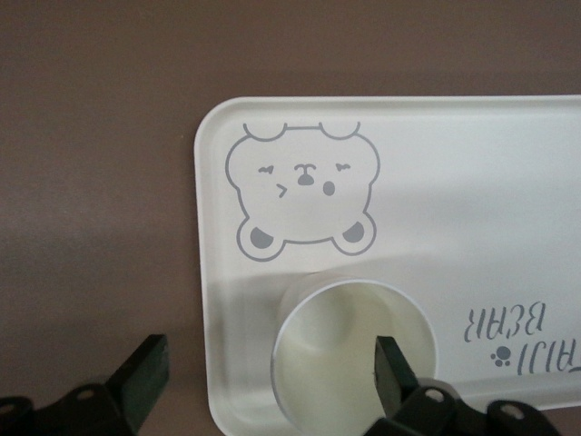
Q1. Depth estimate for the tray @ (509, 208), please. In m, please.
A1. 0.254 meters

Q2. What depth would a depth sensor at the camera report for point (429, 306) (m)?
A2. 0.248 meters

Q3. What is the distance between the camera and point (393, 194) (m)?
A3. 0.243 meters

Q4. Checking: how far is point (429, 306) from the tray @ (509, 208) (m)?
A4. 0.093 meters

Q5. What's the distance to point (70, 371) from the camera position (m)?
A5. 0.222 meters

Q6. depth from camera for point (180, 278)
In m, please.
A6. 0.229 meters

